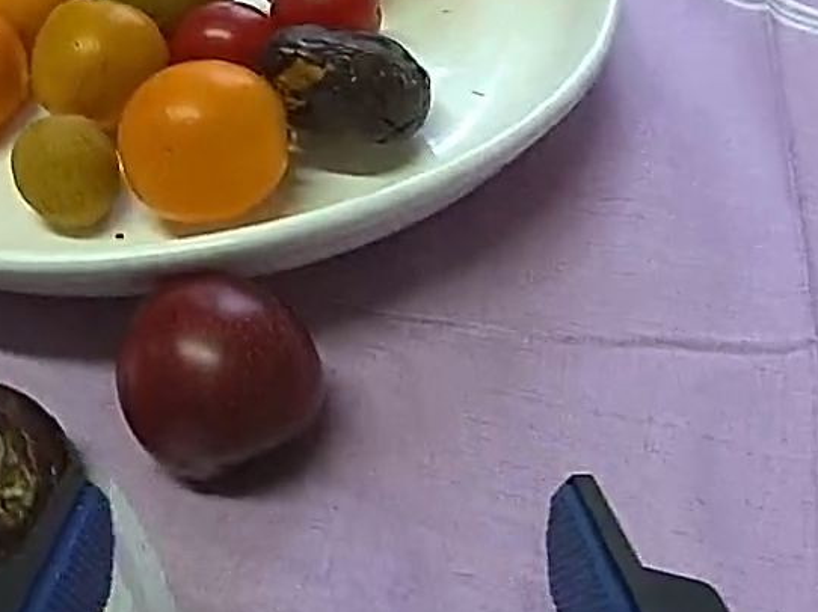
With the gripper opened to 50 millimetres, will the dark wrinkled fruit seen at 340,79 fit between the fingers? Yes
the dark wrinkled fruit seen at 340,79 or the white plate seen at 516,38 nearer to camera The dark wrinkled fruit
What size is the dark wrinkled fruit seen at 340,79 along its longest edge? 40 millimetres
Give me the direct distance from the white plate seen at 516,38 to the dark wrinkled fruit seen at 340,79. 79 millimetres
